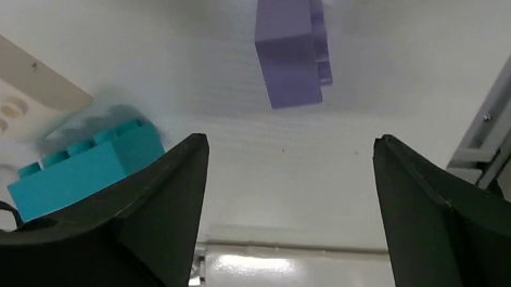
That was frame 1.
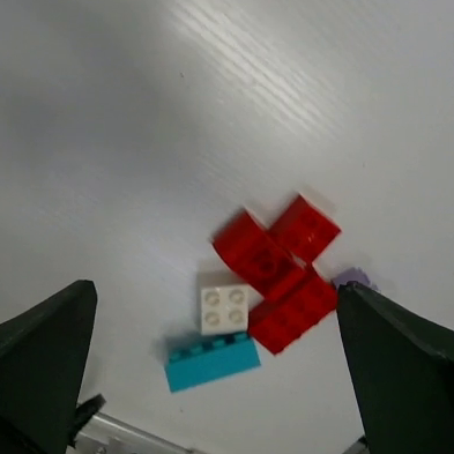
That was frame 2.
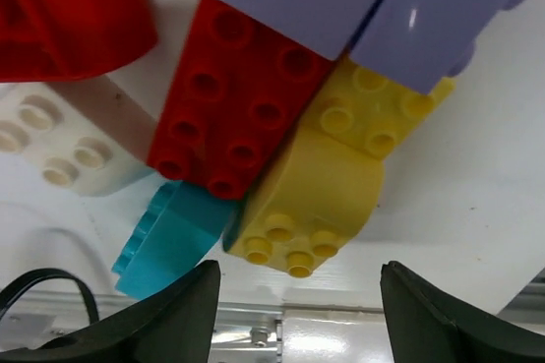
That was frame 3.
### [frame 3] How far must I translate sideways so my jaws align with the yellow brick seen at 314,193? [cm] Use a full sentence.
The left/right displacement of the yellow brick seen at 314,193 relative to the tool tip is 0.5 cm right.

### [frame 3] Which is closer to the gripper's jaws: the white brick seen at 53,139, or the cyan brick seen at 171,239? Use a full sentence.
Of the white brick seen at 53,139 and the cyan brick seen at 171,239, the one with less distance to the fingertips is the cyan brick.

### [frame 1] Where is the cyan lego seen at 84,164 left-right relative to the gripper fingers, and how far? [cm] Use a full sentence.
The side offset from the fingertips to the cyan lego seen at 84,164 works out to 8.7 cm left.

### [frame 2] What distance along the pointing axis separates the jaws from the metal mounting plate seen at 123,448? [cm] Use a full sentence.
Depth-wise, along the approach, the metal mounting plate seen at 123,448 lies in front of the fingers by 1.6 cm.

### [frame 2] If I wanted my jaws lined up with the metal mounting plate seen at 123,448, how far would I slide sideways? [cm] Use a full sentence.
The side offset from the fingertips to the metal mounting plate seen at 123,448 works out to 7.5 cm left.

